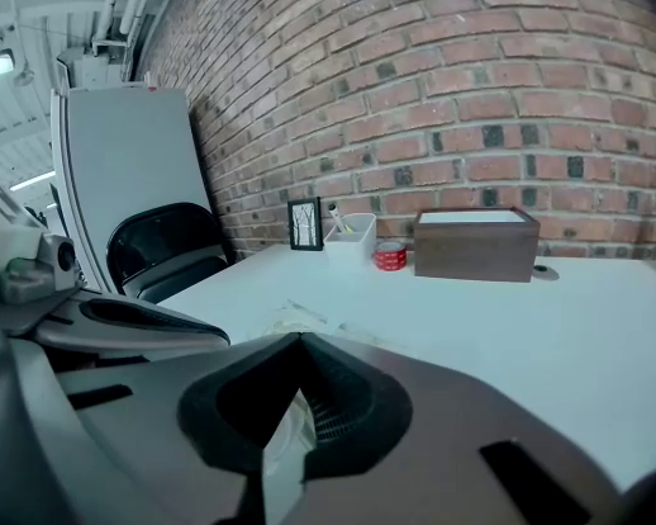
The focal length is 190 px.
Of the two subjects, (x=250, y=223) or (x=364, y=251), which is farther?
(x=250, y=223)

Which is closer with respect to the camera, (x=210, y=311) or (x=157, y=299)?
(x=210, y=311)

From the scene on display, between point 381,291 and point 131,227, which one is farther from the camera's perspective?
point 131,227

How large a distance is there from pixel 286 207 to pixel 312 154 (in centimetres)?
19.3

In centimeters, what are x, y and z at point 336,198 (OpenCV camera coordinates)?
(2.4, -16.8, 48.7)

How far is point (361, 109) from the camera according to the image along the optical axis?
34.9 cm

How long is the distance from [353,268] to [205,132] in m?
0.86

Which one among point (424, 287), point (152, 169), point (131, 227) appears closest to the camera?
point (424, 287)

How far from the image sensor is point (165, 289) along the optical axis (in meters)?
0.54

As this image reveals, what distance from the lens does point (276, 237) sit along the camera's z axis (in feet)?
2.22

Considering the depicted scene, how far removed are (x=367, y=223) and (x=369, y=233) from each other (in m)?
0.07

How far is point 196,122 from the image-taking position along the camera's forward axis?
0.63m

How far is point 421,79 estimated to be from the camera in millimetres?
263

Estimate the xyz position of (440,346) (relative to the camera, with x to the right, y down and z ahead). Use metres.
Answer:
(0.128, 0.097, 0.198)

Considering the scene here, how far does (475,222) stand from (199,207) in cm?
82.6

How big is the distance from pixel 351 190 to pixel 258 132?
36.8cm

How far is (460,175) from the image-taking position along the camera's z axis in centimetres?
32.3

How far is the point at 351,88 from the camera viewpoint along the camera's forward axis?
0.33 m

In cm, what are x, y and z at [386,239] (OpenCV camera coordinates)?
(14.7, -5.7, 46.7)

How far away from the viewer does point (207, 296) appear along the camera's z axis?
1.295 feet

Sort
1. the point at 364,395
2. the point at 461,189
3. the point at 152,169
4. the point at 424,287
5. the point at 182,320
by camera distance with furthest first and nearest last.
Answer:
the point at 152,169 → the point at 461,189 → the point at 424,287 → the point at 182,320 → the point at 364,395

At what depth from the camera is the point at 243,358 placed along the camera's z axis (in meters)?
0.07

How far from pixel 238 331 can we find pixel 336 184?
40.1 centimetres
